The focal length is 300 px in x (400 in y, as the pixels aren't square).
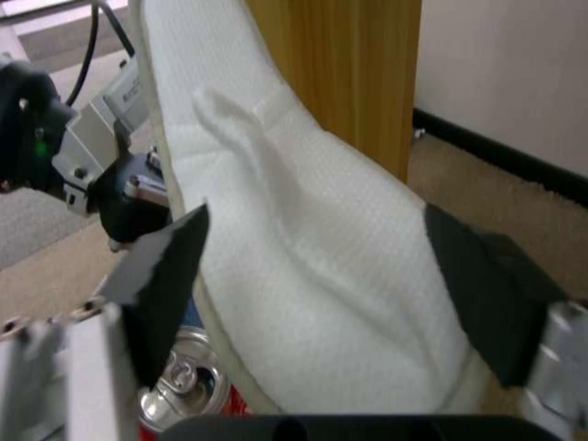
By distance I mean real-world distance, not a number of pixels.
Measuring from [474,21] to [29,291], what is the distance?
1.311m

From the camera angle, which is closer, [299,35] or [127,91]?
[127,91]

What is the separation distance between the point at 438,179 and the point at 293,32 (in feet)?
1.849

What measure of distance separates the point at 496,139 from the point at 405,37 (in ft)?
1.330

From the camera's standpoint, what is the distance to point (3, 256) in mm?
877

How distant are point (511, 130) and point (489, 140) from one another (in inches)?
2.36

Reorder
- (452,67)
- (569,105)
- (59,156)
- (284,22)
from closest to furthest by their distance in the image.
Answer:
(59,156) → (284,22) → (569,105) → (452,67)

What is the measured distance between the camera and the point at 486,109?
80.5 cm

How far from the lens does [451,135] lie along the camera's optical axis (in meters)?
0.906

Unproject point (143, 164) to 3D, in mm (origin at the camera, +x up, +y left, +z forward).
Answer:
(30, 112, 216)

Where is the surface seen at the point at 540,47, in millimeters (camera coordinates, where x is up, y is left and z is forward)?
(291, -553, 662)

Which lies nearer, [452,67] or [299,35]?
[299,35]

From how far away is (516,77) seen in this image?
28.36 inches

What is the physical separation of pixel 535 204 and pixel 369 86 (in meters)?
0.482

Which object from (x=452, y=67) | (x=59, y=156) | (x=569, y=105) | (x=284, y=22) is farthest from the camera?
(x=452, y=67)

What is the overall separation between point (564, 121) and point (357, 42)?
519mm

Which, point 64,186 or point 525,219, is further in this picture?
point 525,219

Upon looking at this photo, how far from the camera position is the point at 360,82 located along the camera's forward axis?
575 millimetres

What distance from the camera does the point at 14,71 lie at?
0.616 feet

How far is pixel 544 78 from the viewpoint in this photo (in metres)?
0.673

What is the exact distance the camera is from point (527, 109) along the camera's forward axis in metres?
0.720

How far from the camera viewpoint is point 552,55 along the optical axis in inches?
25.50

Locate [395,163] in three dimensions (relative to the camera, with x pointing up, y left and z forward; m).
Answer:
(0.103, -0.246, 0.728)
